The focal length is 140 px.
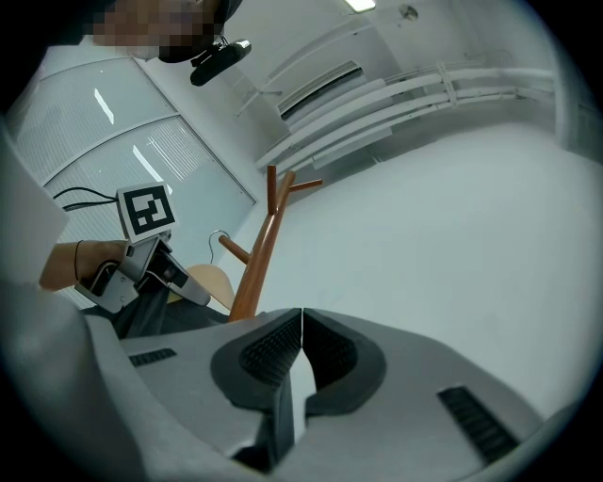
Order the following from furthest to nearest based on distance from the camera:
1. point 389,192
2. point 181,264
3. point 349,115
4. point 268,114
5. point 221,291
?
1. point 268,114
2. point 349,115
3. point 389,192
4. point 181,264
5. point 221,291

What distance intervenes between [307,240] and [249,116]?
162.8cm

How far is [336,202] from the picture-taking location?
96.9cm

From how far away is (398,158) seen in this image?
2.928ft

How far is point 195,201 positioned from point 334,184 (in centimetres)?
106.0

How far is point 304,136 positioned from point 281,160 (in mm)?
314

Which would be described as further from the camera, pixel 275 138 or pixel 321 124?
pixel 275 138

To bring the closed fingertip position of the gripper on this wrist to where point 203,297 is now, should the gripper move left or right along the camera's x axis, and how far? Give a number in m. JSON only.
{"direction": "left", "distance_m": 0.134}

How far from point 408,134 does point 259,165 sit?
1.451 meters

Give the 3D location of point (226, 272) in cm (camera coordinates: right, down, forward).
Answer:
(-47.1, 20.8, 79.7)

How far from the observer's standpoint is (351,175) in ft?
3.645

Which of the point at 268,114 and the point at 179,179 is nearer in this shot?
the point at 179,179

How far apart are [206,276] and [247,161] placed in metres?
1.282

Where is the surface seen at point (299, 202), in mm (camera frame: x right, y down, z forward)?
(-43, -345, 1343)

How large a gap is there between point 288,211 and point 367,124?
1.003 metres

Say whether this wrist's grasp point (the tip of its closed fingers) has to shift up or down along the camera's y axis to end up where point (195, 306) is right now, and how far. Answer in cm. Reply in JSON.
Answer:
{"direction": "down", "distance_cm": 4.2}

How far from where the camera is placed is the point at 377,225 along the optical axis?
63.5 cm

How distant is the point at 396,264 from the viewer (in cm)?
46.6

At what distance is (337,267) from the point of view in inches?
24.13

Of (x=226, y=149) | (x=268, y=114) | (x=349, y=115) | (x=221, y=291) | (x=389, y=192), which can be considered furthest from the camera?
(x=268, y=114)

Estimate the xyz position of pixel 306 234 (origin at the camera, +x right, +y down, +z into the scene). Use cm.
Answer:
(2.0, -2.4, 91.6)

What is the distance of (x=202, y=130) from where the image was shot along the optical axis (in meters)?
0.799

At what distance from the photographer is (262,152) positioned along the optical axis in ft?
4.452

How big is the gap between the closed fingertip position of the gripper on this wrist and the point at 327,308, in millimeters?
462

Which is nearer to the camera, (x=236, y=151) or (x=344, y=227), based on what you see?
(x=344, y=227)

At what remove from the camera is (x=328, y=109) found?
881 millimetres

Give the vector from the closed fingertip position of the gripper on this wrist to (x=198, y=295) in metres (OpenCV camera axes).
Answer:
(-0.137, 0.024, 0.055)
